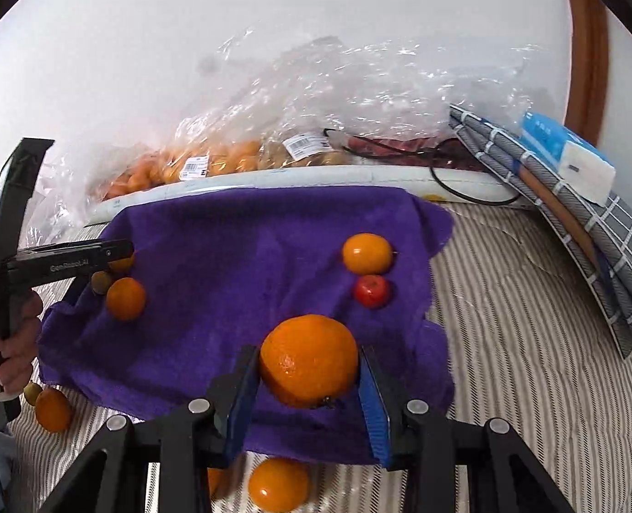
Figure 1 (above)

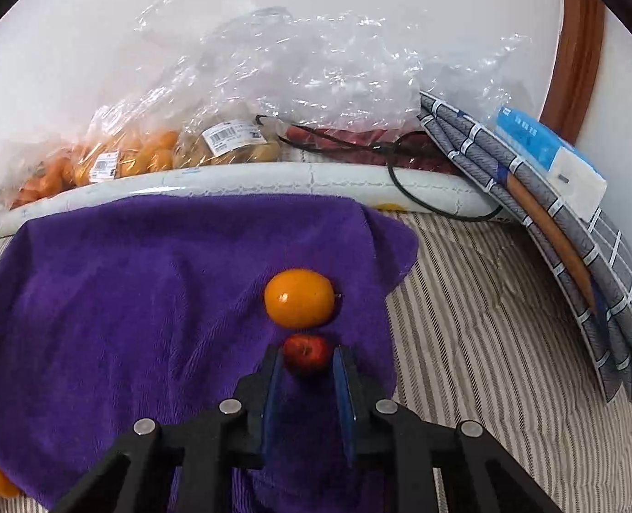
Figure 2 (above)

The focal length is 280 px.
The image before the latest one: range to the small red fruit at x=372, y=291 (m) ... 0.183
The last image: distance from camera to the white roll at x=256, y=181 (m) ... 0.204
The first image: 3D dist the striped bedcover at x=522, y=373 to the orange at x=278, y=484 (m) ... 0.170
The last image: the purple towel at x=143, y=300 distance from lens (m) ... 0.157
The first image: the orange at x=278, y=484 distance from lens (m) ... 0.101
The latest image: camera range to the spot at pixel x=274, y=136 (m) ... 0.271
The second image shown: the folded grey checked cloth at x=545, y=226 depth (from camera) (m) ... 0.152
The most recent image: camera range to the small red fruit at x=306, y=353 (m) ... 0.123
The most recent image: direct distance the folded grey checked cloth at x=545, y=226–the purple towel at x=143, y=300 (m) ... 0.281
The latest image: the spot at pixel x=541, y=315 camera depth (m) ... 0.168
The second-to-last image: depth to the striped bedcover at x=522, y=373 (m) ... 0.143
